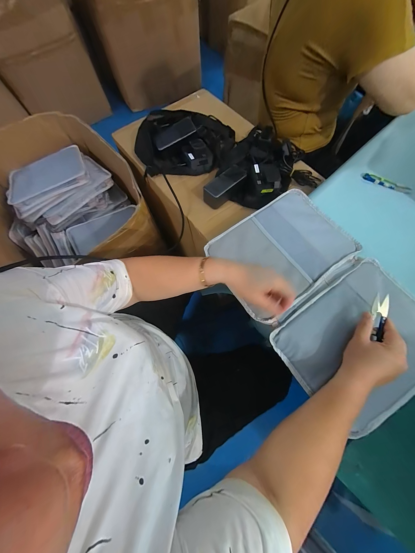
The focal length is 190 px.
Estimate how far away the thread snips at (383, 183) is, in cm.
52.2
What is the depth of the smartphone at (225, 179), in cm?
53.4
